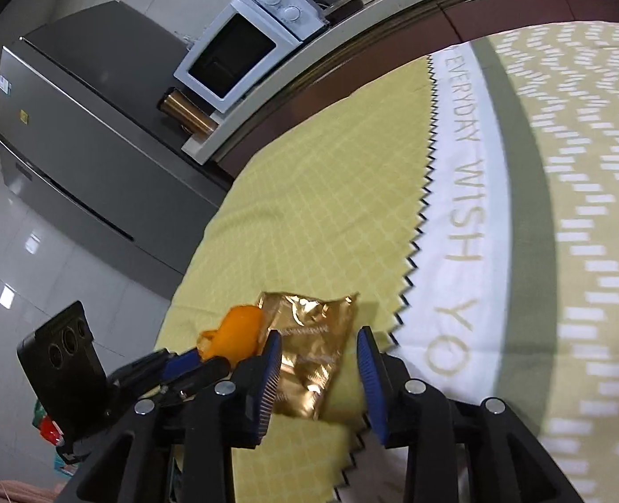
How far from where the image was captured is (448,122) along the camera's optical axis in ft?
0.536

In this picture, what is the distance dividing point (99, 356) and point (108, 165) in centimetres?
99.7

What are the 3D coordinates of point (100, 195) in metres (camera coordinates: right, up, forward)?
(-0.769, 0.221, 0.774)

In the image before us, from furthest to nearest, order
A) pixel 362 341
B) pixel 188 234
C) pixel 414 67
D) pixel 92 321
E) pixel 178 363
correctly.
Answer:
pixel 92 321 > pixel 188 234 > pixel 414 67 > pixel 178 363 > pixel 362 341

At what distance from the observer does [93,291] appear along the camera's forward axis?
1.107 meters

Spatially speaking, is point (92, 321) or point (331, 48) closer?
point (331, 48)

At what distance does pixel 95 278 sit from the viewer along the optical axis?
1136mm

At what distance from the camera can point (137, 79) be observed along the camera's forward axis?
25.27 inches

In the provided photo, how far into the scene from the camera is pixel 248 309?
0.174 m

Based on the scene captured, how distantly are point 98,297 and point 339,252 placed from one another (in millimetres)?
1510

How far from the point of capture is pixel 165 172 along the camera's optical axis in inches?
26.75

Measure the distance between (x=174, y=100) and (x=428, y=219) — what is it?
79.4cm

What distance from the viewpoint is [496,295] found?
89mm

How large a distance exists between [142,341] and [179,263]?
23.32 inches

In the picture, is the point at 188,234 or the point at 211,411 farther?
the point at 188,234

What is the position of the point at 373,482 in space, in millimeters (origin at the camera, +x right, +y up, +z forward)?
(25, -93, 78)

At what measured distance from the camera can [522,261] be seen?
0.285 feet

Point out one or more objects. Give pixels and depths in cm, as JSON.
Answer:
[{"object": "wrapper", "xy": [312, 354], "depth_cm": 13.2}]
